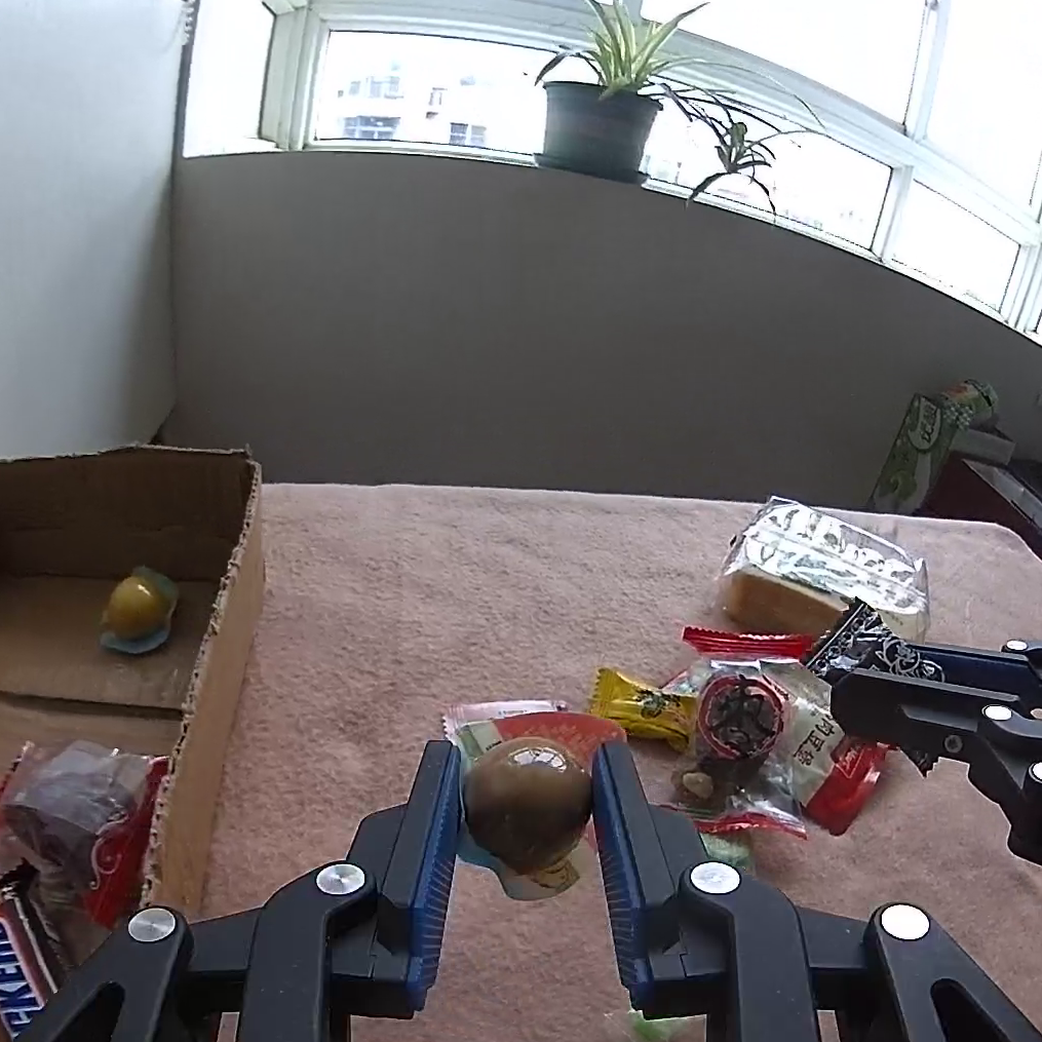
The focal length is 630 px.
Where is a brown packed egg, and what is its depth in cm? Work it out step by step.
Position in the image: (528, 805)
Opposite edges: (481, 756), (572, 847)
Size in pixels = sqrt((572 - 481)^2 + (847 - 756)^2) = 129 px
Physical size ≈ 2.4 cm
Distance from the camera = focal length * physical size / size in pixels = 630 * 2.4 / 129 = 11.7 cm
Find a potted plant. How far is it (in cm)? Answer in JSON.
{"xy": [600, 120], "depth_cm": 58.3}
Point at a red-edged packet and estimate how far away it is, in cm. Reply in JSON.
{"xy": [72, 807], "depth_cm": 12.9}
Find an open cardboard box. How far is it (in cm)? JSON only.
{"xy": [210, 654], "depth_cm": 15.5}
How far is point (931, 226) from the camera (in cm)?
138.9
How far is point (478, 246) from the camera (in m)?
0.657
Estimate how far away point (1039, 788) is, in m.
0.086
